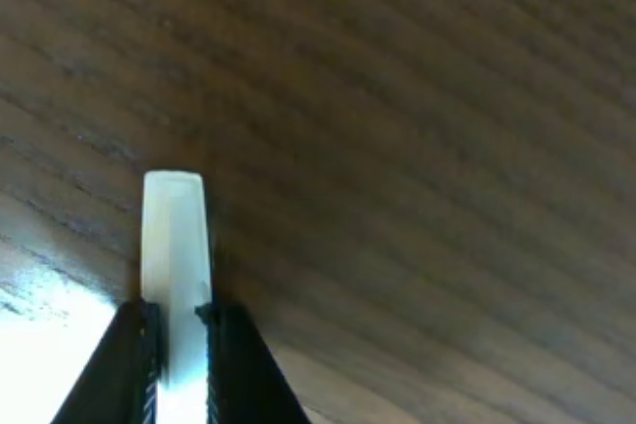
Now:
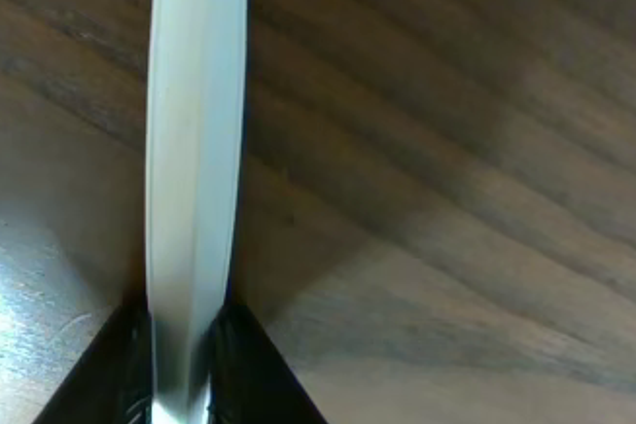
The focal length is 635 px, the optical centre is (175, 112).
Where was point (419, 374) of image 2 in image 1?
out of view
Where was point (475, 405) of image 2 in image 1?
out of view
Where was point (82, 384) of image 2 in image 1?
on the gripper
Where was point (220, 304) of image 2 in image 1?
on the gripper
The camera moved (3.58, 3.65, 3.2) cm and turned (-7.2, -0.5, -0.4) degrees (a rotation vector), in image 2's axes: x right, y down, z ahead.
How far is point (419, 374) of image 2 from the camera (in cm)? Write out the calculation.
Match in image 1: out of view, so can't triangulate
Depth by eye ≈ 10.1 cm
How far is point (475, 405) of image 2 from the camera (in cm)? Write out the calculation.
Match in image 1: out of view, so can't triangulate
Depth by eye ≈ 10.5 cm
